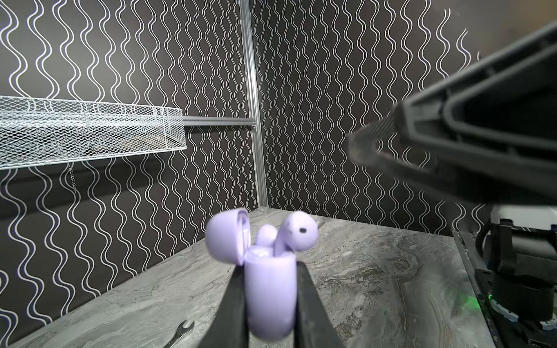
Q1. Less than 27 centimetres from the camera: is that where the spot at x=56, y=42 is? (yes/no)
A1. no

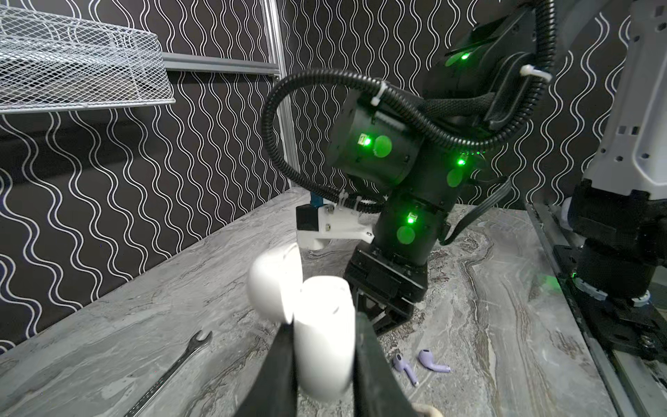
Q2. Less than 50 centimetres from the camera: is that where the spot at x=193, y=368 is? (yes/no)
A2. yes

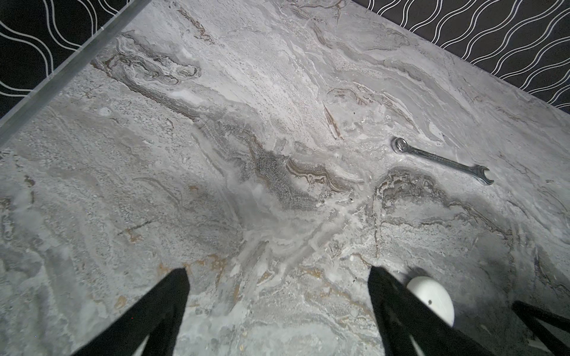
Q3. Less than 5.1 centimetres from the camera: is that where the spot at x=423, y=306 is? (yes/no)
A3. no

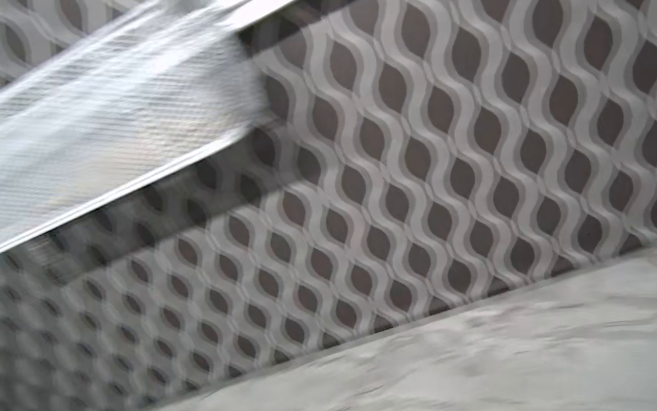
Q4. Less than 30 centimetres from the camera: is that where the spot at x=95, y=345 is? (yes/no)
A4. no

